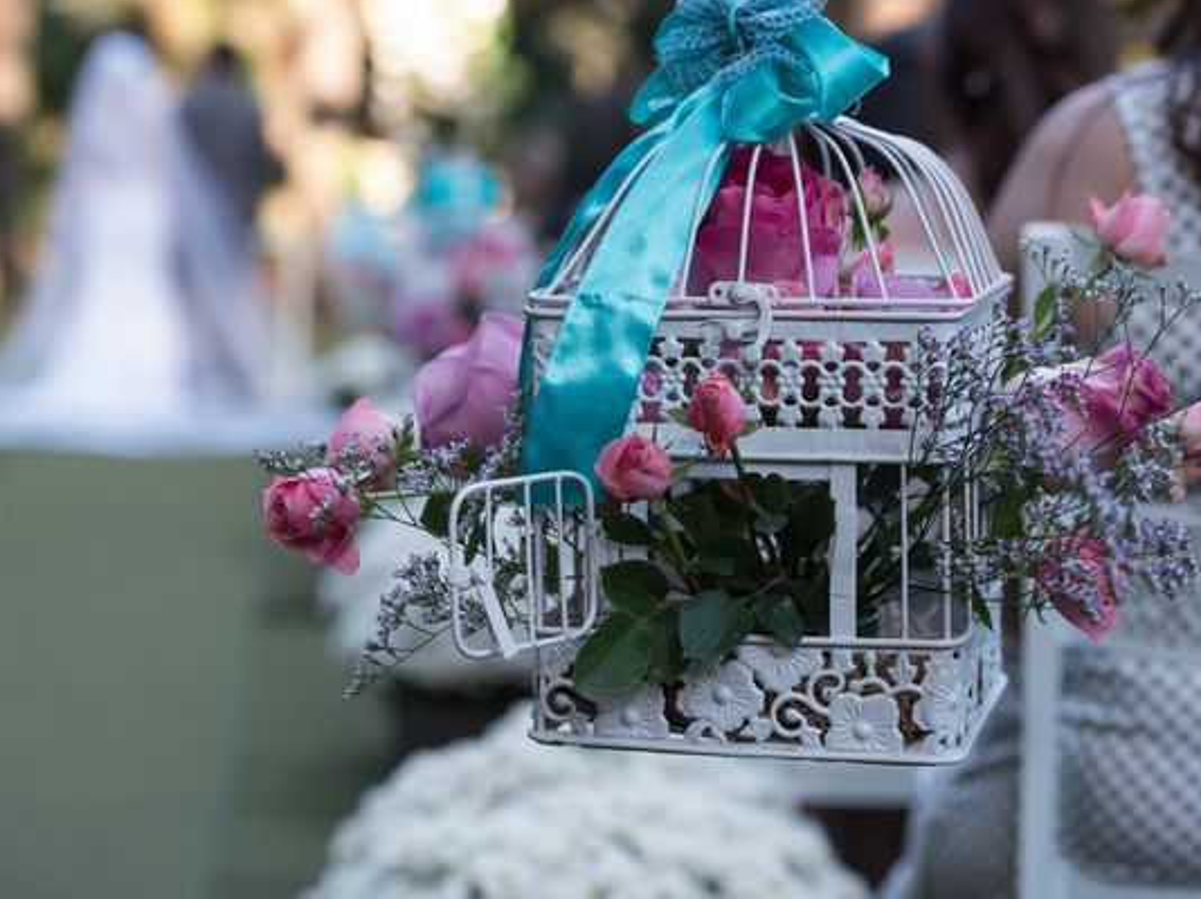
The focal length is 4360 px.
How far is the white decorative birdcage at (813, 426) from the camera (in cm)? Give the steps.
Opposite edges: (837, 117), (833, 763)
Physical size ≈ 24.8 cm
Apparent size = √((837 − 833)² + (763 − 117)²) = 646 px
Depth = focal length × physical size / apparent size = 4360 × 24.8 / 646 = 167.4 cm
